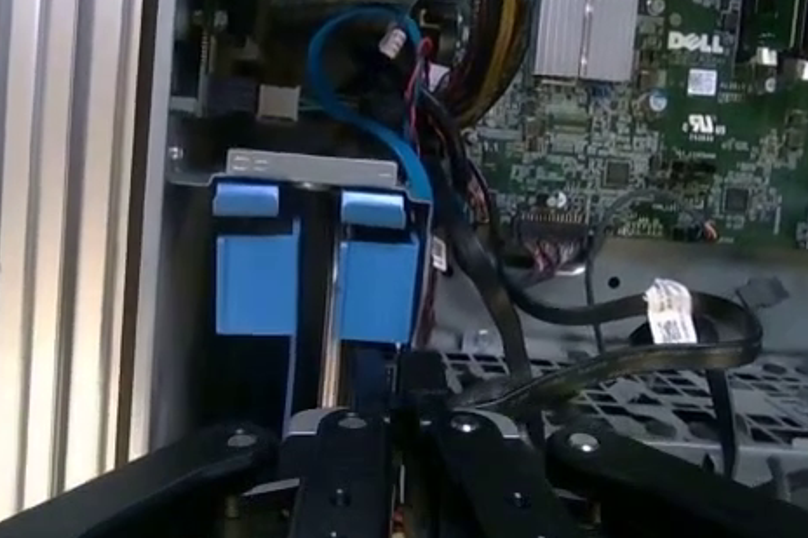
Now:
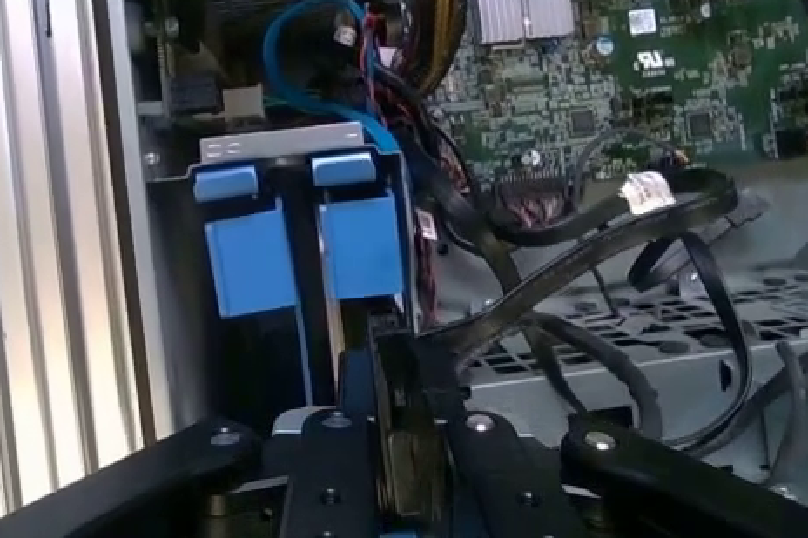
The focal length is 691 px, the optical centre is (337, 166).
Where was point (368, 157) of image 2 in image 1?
[399, 202]
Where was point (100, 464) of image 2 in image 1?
[70, 410]
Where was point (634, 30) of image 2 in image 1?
[692, 90]
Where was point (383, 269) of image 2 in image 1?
[392, 316]
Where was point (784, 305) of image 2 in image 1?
[779, 400]
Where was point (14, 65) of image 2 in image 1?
[54, 0]
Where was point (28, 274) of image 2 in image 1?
[32, 213]
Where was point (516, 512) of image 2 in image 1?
on the gripper
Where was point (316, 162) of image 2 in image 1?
[345, 197]
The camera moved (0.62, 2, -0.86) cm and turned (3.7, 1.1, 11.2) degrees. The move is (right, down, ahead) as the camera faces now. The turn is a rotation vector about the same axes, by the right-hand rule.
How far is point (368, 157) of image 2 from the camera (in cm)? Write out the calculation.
Same point in image 1: (399, 202)
Lens distortion: small
Without the rotation = (399, 202) rotated by (-3.7, -1.1, -11.2) degrees = (396, 235)
Parallax in y = 235 - 157 = 78 px
Pixels from centre = 235 - 166 = 69 px
Depth = (focal length * move down - pixels from centre * move ahead) / parallax = (691 * 2 - 69 * (-0.86)) / 78 = (1382 - (-59.34)) / 78 = 1441.34 / 78 = 18.5 cm
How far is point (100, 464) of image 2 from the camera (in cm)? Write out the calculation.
Same point in image 1: (70, 410)
Lens distortion: small
Without the rotation = (70, 410) rotated by (-3.7, -1.1, -11.2) degrees = (106, 514)
Parallax in y = 514 - 464 = 50 px
Pixels from centre = 514 - 166 = 348 px
Depth = (focal length * move down - pixels from centre * move ahead) / parallax = (691 * 2 - 348 * (-0.86)) / 50 = (1382 - (-299.28)) / 50 = 1681.28 / 50 = 33.6 cm
